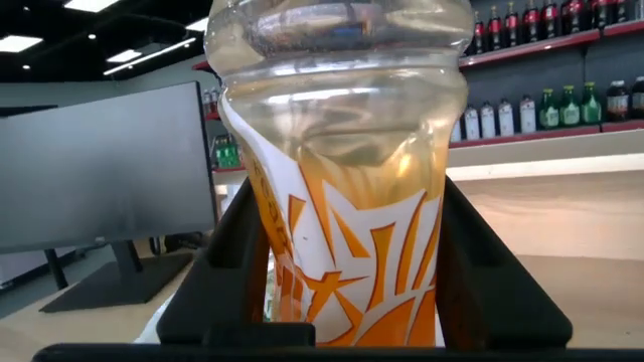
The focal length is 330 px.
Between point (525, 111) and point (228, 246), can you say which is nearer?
point (228, 246)

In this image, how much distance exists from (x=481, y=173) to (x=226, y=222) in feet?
1.283

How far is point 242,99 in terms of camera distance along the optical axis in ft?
0.258

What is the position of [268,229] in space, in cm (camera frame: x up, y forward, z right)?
(-1.3, 9.2, -1.5)

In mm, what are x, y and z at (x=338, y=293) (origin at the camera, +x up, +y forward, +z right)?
(-28, 85, 5)

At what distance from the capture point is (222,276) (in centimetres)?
7.7

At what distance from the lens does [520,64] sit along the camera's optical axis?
1.736 metres

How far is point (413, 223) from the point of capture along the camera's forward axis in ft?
0.265

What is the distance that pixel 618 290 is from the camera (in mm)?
402

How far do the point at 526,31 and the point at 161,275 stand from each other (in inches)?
81.39

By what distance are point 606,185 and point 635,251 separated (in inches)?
4.05

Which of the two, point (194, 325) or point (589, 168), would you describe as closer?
point (194, 325)

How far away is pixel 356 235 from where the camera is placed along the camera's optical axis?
7.9 cm

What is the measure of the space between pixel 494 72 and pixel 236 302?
208.5 centimetres

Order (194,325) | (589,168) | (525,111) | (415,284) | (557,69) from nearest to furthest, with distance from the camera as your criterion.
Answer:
1. (194,325)
2. (415,284)
3. (589,168)
4. (525,111)
5. (557,69)

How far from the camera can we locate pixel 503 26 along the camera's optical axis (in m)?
1.855

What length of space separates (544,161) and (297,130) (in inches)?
15.67

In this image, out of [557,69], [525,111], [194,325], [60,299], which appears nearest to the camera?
[194,325]

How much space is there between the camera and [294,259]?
0.084m

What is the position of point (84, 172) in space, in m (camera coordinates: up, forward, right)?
(0.021, 0.650, -0.474)

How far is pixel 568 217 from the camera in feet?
1.561

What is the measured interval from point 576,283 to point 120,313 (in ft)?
2.333

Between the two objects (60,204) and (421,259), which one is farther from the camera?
(60,204)
